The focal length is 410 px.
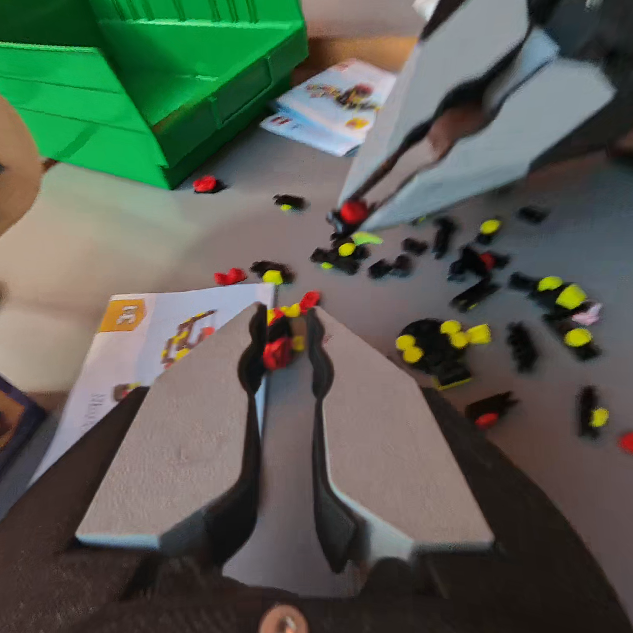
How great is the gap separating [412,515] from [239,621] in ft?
0.105

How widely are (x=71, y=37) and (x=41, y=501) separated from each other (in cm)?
58.4

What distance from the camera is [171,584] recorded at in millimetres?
53

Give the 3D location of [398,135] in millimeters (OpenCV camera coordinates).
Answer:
(29, -66, 159)

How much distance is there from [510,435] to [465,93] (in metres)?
0.140

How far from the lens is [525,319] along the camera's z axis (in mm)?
216

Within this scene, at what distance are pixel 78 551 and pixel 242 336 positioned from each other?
0.207 feet

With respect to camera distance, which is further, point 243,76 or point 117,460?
point 243,76

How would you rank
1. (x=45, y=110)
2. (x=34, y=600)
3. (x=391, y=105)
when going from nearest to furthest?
(x=34, y=600), (x=391, y=105), (x=45, y=110)

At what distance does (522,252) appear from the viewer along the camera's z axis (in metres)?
0.247

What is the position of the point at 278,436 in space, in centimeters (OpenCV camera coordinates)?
(-1.8, 5.6, 18.4)

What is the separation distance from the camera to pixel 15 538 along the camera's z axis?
0.058 m

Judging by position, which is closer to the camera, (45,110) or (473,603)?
(473,603)

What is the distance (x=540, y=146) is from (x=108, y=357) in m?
0.224

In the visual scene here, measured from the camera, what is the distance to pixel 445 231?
25.9 centimetres

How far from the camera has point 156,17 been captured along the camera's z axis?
0.452 m

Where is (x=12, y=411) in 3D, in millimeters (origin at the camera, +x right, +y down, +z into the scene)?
(-143, 45, 179)

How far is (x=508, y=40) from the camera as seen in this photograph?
6.50 inches

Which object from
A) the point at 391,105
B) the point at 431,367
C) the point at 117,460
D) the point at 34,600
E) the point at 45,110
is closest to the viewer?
the point at 34,600

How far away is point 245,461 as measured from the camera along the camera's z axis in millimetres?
74

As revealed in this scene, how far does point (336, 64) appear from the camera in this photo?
1.456 ft

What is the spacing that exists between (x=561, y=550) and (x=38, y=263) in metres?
0.334
